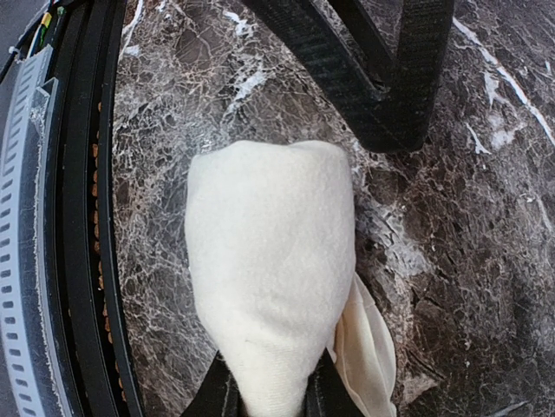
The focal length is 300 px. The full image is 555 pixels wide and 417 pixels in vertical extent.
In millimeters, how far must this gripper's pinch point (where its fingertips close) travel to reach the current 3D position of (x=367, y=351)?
37

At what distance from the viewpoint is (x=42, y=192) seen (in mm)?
150

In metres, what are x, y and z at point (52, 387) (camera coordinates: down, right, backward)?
(0.107, -0.129, -0.121)

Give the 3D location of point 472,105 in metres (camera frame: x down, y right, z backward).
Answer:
(-0.048, 0.096, -0.112)

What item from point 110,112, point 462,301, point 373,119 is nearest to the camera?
point 373,119

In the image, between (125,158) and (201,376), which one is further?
(125,158)

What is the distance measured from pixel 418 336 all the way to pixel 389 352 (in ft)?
0.04

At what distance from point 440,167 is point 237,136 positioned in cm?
9.0

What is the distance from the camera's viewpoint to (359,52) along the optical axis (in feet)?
0.41

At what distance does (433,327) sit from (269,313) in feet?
0.25

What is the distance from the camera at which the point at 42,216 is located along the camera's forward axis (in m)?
0.15

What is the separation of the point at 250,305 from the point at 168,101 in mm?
121

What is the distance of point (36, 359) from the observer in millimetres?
128

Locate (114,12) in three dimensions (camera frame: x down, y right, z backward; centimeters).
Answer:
(-15.5, -12.3, -17.8)

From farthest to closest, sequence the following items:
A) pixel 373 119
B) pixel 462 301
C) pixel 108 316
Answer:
pixel 108 316 > pixel 462 301 > pixel 373 119

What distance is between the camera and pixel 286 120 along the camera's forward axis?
12.8cm

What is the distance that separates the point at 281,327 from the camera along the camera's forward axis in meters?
0.07

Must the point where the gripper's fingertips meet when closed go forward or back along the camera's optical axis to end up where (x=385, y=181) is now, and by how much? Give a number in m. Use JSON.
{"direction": "forward", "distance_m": 0.021}

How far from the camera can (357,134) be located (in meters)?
0.07

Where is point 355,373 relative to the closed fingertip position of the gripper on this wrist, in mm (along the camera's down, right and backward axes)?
(10, 32, -3)

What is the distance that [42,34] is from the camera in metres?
0.20

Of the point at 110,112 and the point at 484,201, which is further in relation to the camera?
the point at 110,112

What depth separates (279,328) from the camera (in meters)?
0.07

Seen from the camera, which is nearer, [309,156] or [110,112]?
[309,156]

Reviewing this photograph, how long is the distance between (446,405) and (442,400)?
43 mm

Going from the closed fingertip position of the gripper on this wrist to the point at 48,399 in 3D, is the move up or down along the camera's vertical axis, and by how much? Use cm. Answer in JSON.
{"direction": "down", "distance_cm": 6.5}
